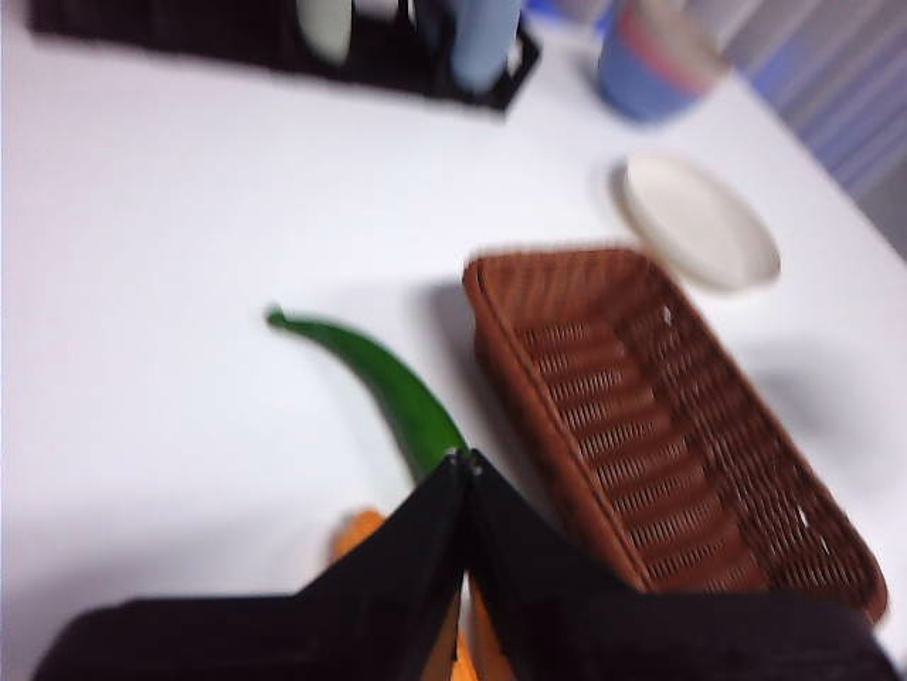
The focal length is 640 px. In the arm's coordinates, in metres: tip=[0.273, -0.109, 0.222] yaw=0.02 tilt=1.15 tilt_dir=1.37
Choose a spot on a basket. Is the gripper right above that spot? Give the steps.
Basket: pixel (672, 471)
Where the gripper would land: below the image
Error right in the image: about 0.242 m
Error up in the image: about 0.161 m
Image right, in the arm's axes = (cos(yaw), sin(yaw)) = (cos(0.02), sin(0.02)) = (1.000, 0.020)
Image up, in the arm's axes = (-sin(yaw), cos(yaw)) = (-0.020, 1.000)
Move = error right * image right + error up * image up = 0.242 * (1.000, 0.020) + 0.161 * (-0.020, 1.000) = (0.239, 0.166) m
Goal = tip + move = (0.273, -0.109) + (0.239, 0.166) = (0.512, 0.057) m
Length of the move = sqrt(0.239^2 + 0.166^2) = 0.291 m
Lined up (within 0.02 m)? 0.291 >= 0.02, so no
